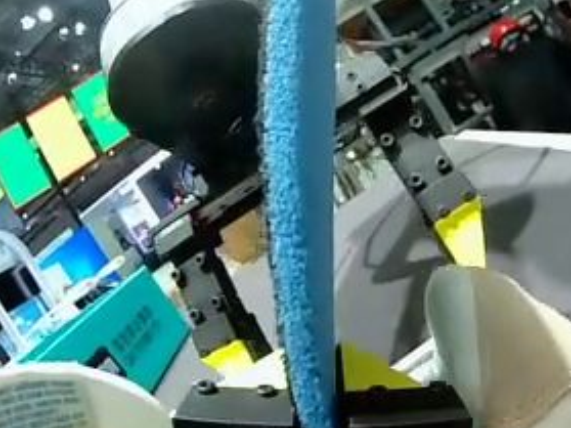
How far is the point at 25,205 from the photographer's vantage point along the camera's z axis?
21.451 feet

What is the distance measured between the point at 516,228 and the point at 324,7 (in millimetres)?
343

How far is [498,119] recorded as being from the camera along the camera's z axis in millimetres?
1977

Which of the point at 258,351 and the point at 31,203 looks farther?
the point at 31,203

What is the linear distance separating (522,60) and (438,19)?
56.6 cm

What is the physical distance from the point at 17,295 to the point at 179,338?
613.4cm

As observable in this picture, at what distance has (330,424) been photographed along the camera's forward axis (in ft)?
0.28

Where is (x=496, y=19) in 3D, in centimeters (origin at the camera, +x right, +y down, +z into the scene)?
(115.7, -108.4, 203.7)

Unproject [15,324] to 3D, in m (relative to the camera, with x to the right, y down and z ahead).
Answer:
(-3.798, 1.578, 5.065)

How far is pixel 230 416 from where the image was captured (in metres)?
0.08

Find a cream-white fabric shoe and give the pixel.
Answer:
(533,394)

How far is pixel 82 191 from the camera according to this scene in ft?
22.31

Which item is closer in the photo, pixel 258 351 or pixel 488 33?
pixel 258 351

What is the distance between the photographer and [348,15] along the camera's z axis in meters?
2.10

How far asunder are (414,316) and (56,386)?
0.29 m

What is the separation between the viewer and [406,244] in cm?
49.1

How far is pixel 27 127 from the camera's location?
646.0 cm

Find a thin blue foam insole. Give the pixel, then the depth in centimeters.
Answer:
(299,68), 7.0 centimeters

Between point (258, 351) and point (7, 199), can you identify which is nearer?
point (258, 351)
